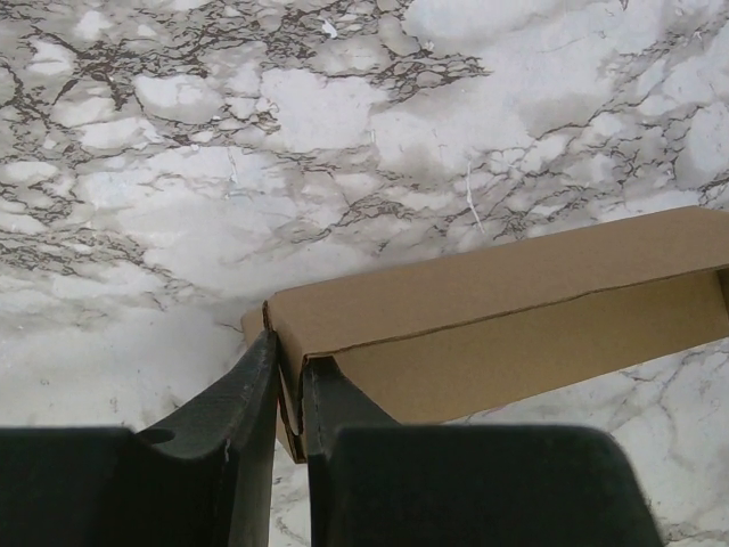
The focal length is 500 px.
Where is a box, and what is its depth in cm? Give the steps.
Position in the image: (621, 316)
Edge pixels: (509, 243), (549, 389)
Apparent size = sqrt((549 - 509)^2 + (389 - 243)^2) = 151 px
True size: about 5.4 cm
Depth = focal length * true size / apparent size = 500 * 5.4 / 151 = 17.9 cm
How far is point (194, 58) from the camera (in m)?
0.233
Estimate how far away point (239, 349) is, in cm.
24.1
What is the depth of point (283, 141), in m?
0.244
